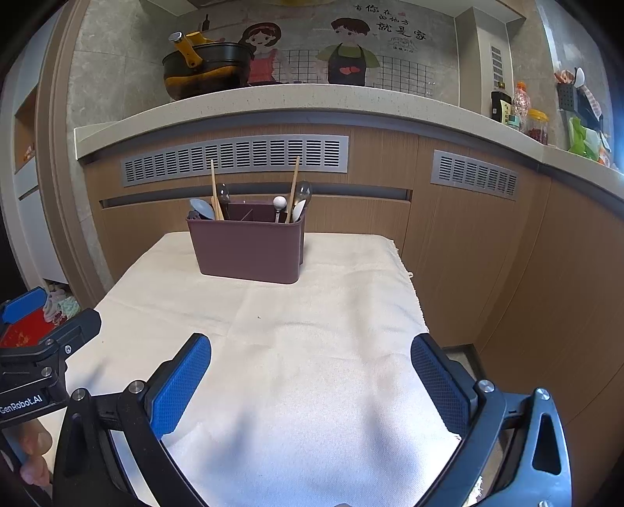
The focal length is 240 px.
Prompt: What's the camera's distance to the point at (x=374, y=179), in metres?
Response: The camera is 0.468 metres from the point at (x=374, y=179).

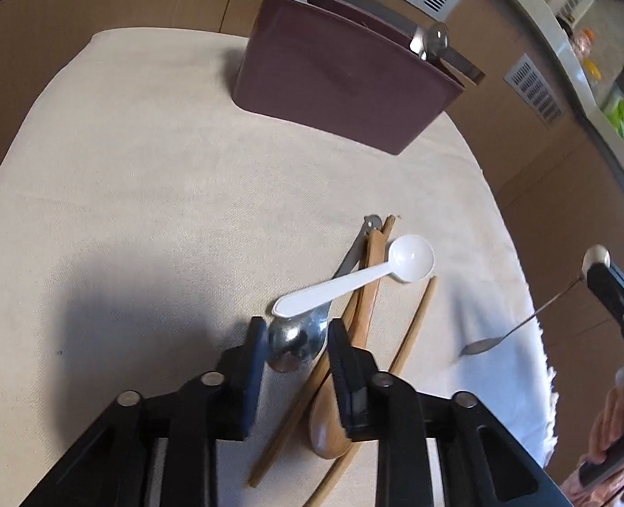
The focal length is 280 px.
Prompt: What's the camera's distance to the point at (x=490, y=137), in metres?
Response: The camera is 0.511 metres from the point at (x=490, y=137).

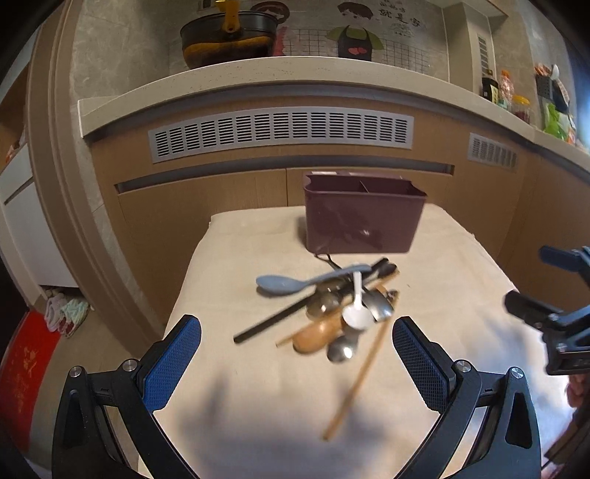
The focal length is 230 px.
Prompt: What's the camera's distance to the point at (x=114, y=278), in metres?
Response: The camera is 0.470 metres from the point at (x=114, y=278).

